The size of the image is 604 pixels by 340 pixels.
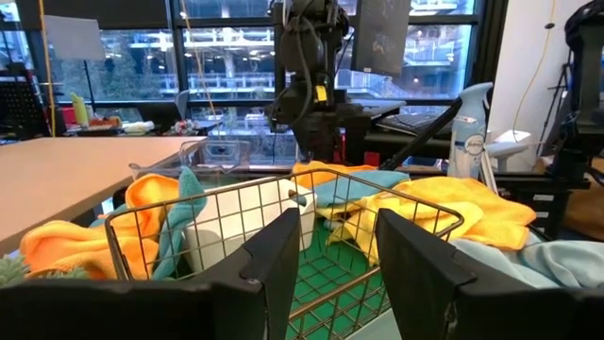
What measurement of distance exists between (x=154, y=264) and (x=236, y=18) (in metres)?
2.989

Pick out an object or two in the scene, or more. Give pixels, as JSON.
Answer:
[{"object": "green wire basket", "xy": [332, 283]}]

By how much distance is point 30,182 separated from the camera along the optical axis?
72.3 cm

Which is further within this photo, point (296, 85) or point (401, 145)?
point (401, 145)

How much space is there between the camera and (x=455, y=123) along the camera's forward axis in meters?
0.620

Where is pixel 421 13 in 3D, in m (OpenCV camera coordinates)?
(1.057, -1.447, 2.748)

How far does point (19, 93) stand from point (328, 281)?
240.5 centimetres

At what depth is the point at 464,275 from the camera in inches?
2.46

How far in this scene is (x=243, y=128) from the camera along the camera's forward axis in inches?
122.52

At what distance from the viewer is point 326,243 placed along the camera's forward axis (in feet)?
1.570

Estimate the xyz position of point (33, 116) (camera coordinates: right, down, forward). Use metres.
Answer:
(-1.703, -0.356, 1.897)

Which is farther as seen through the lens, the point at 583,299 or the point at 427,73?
the point at 427,73

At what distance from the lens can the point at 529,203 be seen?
0.754 m

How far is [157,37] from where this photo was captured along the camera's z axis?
281.7cm

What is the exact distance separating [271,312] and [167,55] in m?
3.288

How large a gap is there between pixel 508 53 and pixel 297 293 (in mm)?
3536

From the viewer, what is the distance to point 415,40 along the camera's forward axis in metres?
2.910

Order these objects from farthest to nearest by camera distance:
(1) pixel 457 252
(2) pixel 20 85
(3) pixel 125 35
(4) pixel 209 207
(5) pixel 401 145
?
(3) pixel 125 35
(2) pixel 20 85
(5) pixel 401 145
(4) pixel 209 207
(1) pixel 457 252
